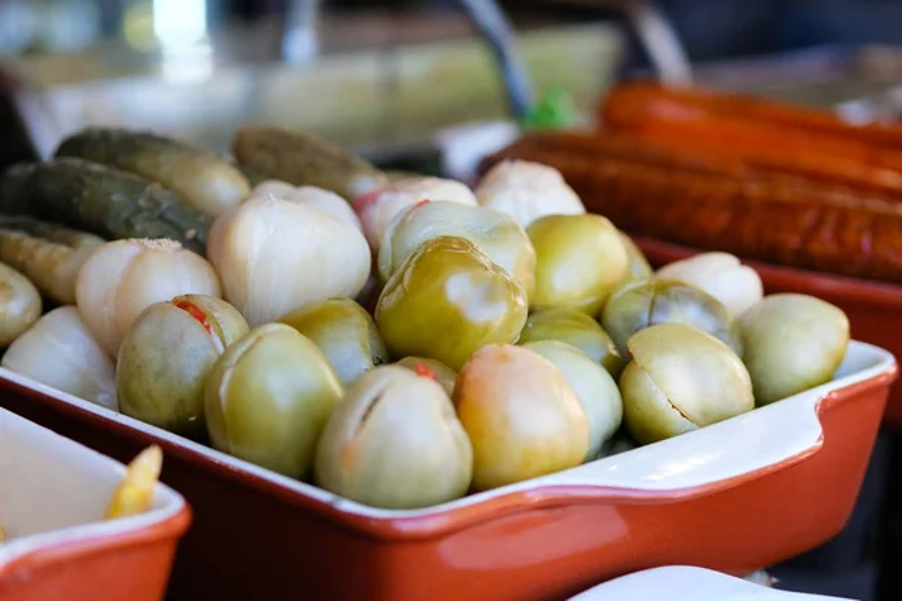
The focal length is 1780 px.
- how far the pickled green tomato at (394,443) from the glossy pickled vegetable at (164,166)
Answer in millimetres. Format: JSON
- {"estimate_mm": 247}
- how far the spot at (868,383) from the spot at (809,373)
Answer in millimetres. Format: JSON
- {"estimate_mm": 22}
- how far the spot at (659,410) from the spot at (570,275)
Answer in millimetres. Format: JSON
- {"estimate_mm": 82}
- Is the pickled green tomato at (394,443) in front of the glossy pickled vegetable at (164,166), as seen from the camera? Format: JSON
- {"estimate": true}
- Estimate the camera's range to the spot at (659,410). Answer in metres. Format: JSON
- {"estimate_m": 0.62}
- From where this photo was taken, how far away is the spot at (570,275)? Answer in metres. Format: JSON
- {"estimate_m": 0.68}
